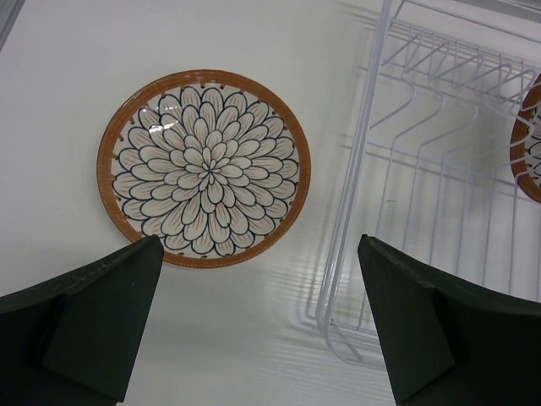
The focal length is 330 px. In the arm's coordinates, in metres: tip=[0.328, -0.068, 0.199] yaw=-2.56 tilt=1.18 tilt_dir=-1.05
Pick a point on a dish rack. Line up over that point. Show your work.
Dish rack: pixel (431, 186)
Going straight down, the gripper lands at: (239, 279)
Offset right in the picture ≈ 0.219 m
Offset up in the picture ≈ 0.105 m
Picture right, in the arm's axes = (cos(yaw), sin(yaw)) = (cos(-2.56), sin(-2.56)) = (-0.836, -0.549)
Picture up, in the arm's axes = (-sin(yaw), cos(yaw)) = (0.549, -0.836)
Move = offset right × picture right + offset up × picture up = 0.219 × (-0.836, -0.549) + 0.105 × (0.549, -0.836) = (-0.125, -0.208) m
Goal = tip + move = (0.328, -0.068) + (-0.125, -0.208) = (0.203, -0.276) m
Distance to move = √((-0.125)² + (-0.208)²) = 0.243 m
Already lined up (within 0.02 m)? 0.243 ≥ 0.02, so no
